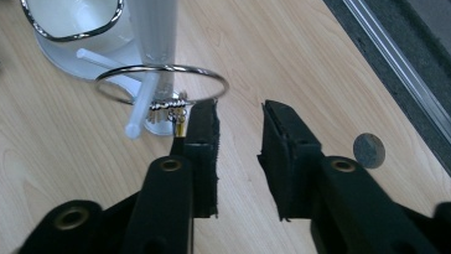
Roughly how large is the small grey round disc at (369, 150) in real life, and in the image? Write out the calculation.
Real size ≈ 4.8 cm
Endpoints: (369, 133), (369, 167)
Size in pixels = 167 - 133 = 34 px
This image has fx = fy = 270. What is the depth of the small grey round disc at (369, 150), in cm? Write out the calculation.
Depth = focal length * real size / size in pixels = 270 * 4.8 / 34 = 38.1 cm
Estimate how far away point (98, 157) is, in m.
0.312
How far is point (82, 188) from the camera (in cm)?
30.2
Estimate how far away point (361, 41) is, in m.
1.099
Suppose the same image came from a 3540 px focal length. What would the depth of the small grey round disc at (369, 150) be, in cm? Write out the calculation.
Depth = focal length * real size / size in pixels = 3540 * 4.8 / 34 = 499.8 cm
